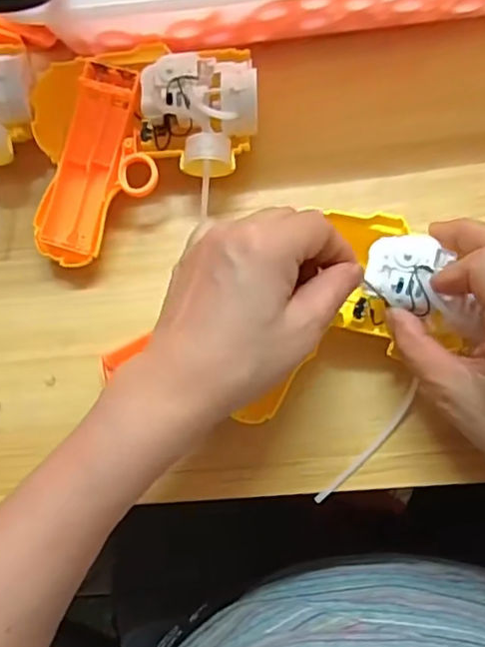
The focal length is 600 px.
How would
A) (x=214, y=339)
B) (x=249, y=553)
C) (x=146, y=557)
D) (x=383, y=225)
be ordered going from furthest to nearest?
(x=249, y=553)
(x=146, y=557)
(x=383, y=225)
(x=214, y=339)

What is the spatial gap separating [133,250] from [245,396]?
6.38 inches

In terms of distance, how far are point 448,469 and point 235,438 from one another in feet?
0.39

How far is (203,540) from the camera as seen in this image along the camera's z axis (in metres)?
0.56

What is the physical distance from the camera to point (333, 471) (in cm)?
35.1

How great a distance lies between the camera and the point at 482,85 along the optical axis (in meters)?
0.41

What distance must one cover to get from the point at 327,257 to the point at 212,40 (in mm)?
173

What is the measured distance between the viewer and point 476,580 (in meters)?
0.38

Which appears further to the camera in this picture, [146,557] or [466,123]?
[146,557]

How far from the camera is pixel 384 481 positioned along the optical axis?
0.34m

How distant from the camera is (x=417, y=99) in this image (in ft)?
1.39

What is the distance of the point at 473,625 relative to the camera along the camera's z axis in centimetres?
33.8

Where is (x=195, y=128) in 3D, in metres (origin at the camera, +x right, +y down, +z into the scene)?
(-0.029, -0.111, 0.363)

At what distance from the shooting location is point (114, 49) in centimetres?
37.6

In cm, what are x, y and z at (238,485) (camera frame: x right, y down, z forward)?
(-0.3, 9.6, 34.6)

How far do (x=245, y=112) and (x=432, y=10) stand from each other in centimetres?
12.5

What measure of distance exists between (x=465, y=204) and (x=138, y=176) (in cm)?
19.5

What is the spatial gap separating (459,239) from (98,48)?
0.24 meters

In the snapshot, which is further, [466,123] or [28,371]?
[466,123]

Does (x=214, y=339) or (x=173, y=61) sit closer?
(x=214, y=339)

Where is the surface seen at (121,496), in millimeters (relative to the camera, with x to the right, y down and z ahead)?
(-53, 76, 253)

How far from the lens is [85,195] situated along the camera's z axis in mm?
371

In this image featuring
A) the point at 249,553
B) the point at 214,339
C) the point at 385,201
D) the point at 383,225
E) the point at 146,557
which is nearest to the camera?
the point at 214,339
